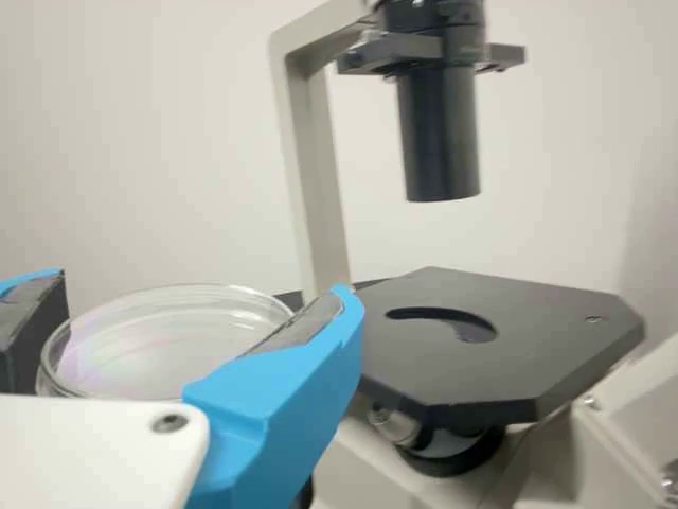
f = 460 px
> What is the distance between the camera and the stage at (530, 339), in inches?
I'd say 9.8 in.
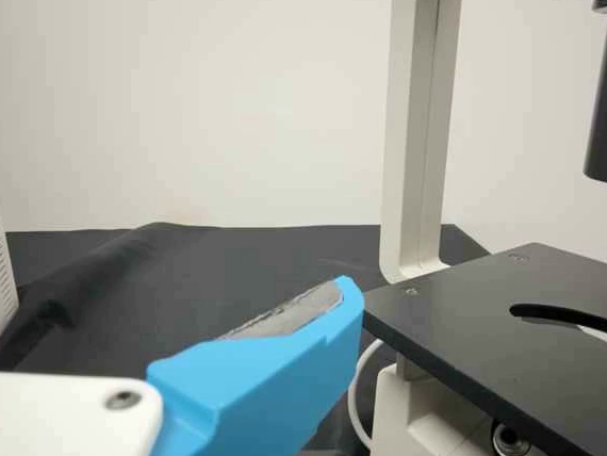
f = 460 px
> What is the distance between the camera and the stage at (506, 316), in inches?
I'd say 10.1 in.
